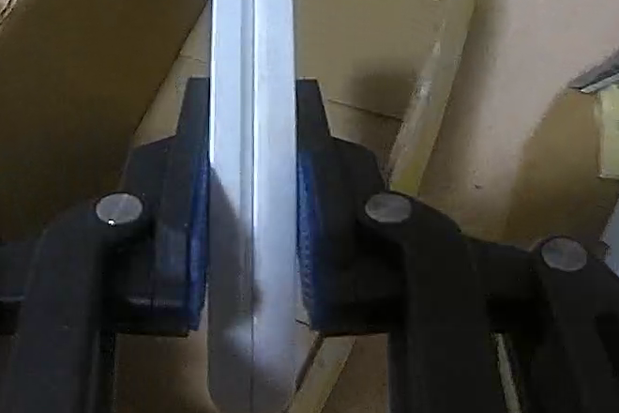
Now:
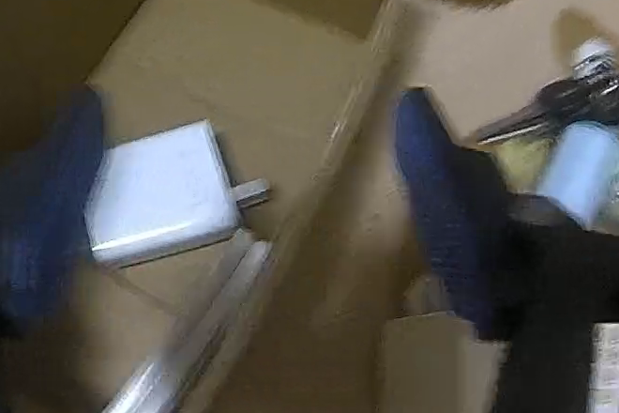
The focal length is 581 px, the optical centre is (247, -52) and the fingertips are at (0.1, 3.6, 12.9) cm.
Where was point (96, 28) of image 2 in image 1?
[162, 32]
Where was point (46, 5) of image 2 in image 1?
[104, 9]
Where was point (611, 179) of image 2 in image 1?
out of view
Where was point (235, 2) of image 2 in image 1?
out of view
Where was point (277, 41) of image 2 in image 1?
[352, 14]
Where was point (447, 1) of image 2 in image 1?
out of view
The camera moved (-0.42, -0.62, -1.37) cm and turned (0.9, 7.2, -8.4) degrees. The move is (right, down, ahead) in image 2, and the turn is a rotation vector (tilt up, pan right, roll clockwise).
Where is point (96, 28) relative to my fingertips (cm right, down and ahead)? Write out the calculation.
In image 1: (162, 32)
Lens distortion: too large to triangulate
Depth ≈ 28.1 cm
Right of the camera ≈ -7.5 cm
Down from the camera ≈ 4.0 cm
From the fingertips = (right, down, depth) - fingertips = (-7.5, 4.0, 28.1) - (0.1, 3.6, 12.9) = (-7.6, 0.4, 15.2) cm
Between the fingers? no
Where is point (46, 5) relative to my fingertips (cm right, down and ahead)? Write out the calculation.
In image 1: (104, 9)
Lens distortion: too large to triangulate
Depth ≈ 24.1 cm
Right of the camera ≈ -8.7 cm
Down from the camera ≈ 2.4 cm
From the fingertips = (right, down, depth) - fingertips = (-8.7, 2.4, 24.1) - (0.1, 3.6, 12.9) = (-8.8, -1.2, 11.2) cm
Between the fingers? no
